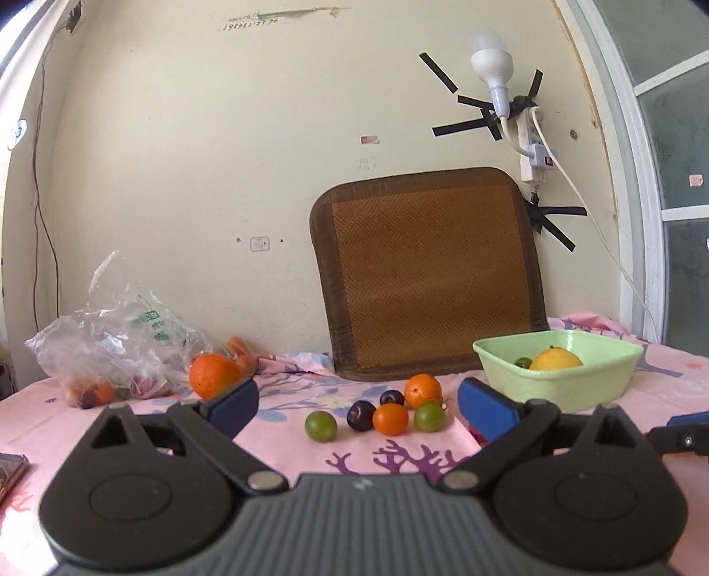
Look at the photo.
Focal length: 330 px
distance camera the point at [383, 148]
about 53.5 cm
depth from camera for the point at [193, 209]
about 52.7 cm
From the camera's point of view, is the dark plum at [361, 415] or the large orange at [213, 375] farther away?
the large orange
I'd like the distance from the camera to the brown woven mat at [425, 274].
about 54.3 cm
distance from camera to the point at [389, 289]?
about 54.5 cm
Depth-wise, the point at [237, 276] or the point at [181, 343]: which comes first?
the point at [181, 343]
